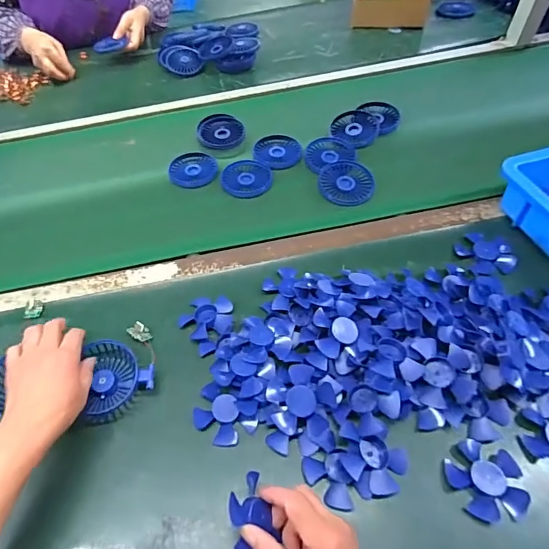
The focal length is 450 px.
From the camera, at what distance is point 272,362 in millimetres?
555

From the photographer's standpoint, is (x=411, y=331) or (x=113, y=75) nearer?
(x=411, y=331)

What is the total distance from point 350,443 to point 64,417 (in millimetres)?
294

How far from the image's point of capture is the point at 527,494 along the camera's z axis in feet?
1.656

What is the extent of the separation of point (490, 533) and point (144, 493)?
0.342 metres

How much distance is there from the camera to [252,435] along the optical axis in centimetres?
52.1

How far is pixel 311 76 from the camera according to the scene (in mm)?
978

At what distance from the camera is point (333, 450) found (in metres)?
0.513

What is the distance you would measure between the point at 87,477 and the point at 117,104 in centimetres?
79.2

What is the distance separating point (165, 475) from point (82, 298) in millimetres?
257

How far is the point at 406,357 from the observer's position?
1.803 feet

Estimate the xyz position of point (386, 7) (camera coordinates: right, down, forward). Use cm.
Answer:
(27.1, -66.8, 109.9)

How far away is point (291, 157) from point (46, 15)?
31.56 inches

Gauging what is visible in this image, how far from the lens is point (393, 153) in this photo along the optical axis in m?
0.841

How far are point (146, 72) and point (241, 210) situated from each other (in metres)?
0.533

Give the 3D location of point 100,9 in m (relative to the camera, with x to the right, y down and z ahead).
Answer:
(-0.447, -0.687, 1.031)

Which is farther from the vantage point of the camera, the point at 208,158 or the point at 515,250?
the point at 208,158

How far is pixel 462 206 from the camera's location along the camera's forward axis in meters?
0.753

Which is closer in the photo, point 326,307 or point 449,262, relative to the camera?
point 326,307

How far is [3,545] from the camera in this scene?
449 millimetres

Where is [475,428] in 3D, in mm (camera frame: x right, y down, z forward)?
(208, 160, 549)

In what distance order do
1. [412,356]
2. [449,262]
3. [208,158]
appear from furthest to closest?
[208,158] → [449,262] → [412,356]

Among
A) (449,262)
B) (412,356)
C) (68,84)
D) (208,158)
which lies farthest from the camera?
(68,84)
